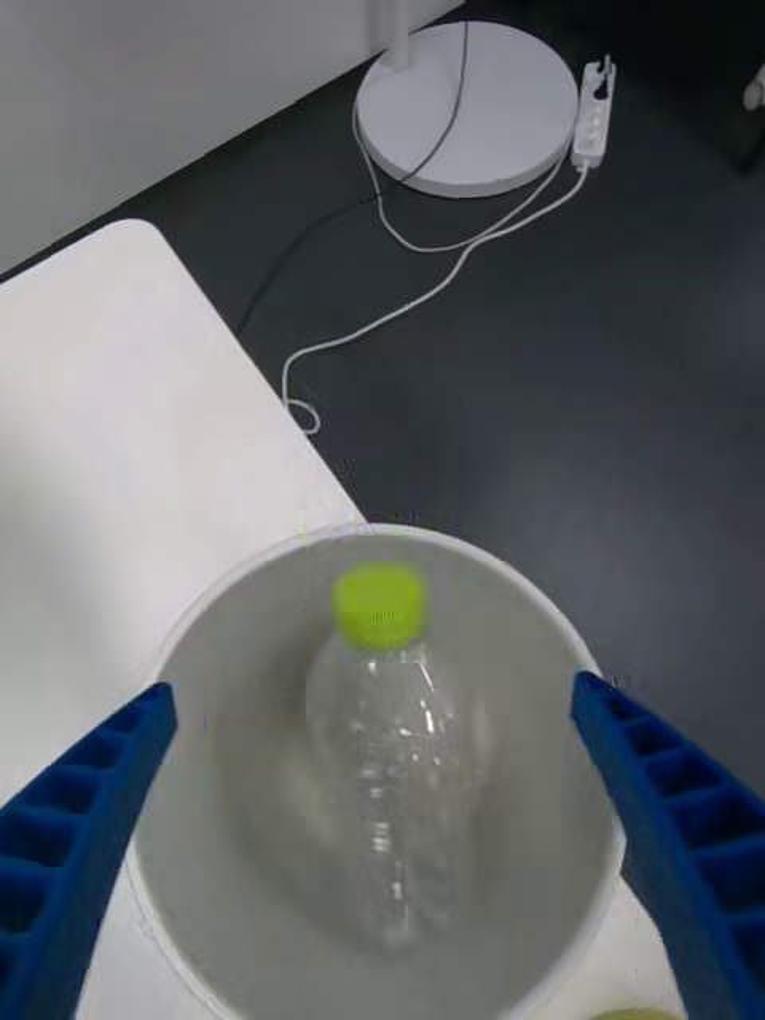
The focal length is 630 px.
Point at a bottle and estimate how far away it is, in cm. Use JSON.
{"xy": [394, 745], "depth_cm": 35.2}
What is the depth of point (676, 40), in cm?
171.9
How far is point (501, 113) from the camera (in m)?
1.60
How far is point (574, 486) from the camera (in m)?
1.31
